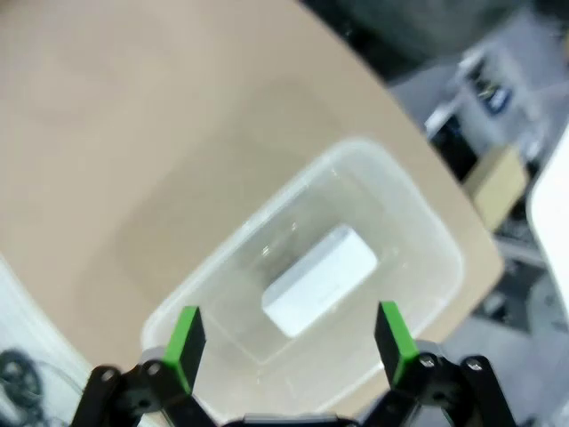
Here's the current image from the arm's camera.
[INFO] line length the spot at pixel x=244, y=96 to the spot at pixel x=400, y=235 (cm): 27.0
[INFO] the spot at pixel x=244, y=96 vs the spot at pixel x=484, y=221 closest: spot at pixel x=244, y=96
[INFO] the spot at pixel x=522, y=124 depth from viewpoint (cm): 135.3
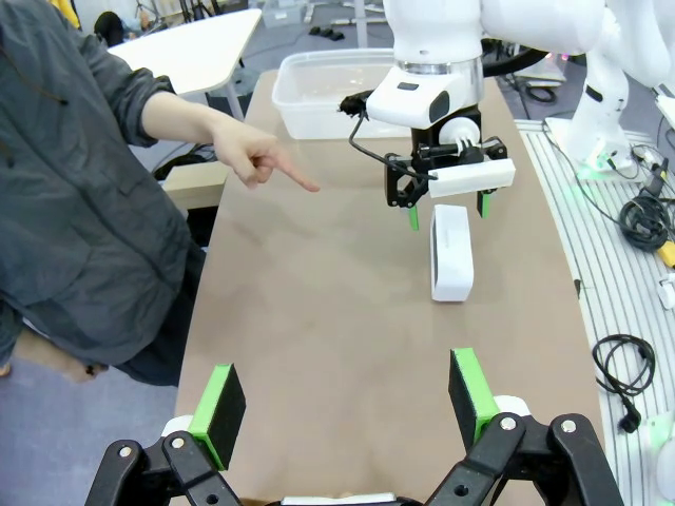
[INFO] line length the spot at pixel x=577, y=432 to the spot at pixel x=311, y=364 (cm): 44.4
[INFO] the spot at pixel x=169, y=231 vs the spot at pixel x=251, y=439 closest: spot at pixel x=251, y=439
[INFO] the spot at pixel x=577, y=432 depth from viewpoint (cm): 8.2
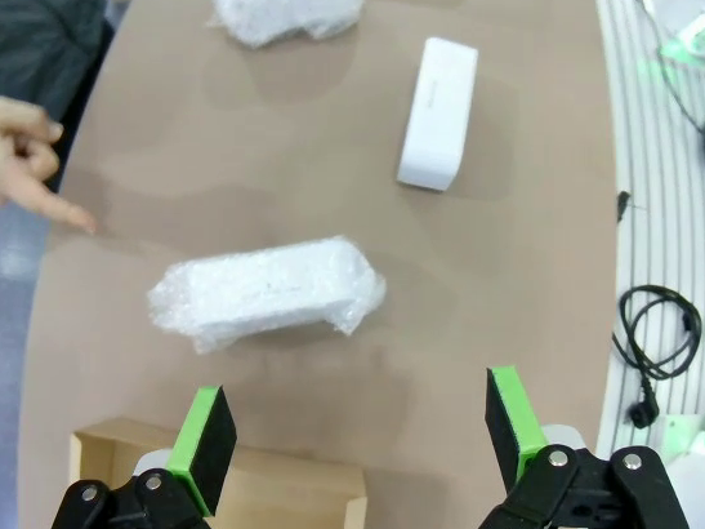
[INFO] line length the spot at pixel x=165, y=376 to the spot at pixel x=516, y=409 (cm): 37.5
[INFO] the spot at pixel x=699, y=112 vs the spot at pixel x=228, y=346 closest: spot at pixel x=228, y=346
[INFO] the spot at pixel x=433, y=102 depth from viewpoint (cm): 38.2
